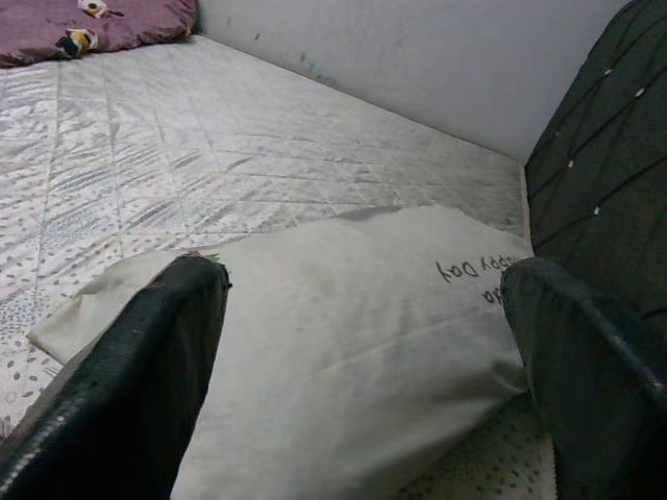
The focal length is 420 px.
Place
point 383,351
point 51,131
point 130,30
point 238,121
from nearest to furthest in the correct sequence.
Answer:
point 383,351 < point 51,131 < point 238,121 < point 130,30

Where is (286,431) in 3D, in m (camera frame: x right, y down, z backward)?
(-0.035, 0.129, -0.296)

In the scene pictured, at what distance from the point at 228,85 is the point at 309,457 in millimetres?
1111

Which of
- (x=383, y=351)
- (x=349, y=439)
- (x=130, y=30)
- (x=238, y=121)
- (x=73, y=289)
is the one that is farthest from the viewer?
(x=130, y=30)

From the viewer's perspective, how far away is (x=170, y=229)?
64.7 centimetres

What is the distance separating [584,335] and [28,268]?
613mm

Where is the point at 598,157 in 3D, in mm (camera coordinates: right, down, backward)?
(468, -156, -765)

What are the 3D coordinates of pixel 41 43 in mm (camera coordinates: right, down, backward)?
(-704, -481, -1020)

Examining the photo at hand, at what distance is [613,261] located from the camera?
0.572 m

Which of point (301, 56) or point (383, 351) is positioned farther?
point (301, 56)

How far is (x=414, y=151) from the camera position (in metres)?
1.168

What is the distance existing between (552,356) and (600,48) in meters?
1.233

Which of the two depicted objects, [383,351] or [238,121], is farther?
[238,121]

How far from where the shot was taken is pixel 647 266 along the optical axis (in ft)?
1.643

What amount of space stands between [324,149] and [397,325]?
704 millimetres

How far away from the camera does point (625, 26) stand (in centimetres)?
94.3

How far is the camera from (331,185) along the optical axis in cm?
89.0

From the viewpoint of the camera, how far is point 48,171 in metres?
0.684

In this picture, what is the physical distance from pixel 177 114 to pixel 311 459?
2.886 ft

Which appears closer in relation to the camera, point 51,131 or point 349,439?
point 349,439

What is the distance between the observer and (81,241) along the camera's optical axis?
581mm

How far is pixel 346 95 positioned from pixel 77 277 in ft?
3.518

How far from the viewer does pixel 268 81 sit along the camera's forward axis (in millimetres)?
1308
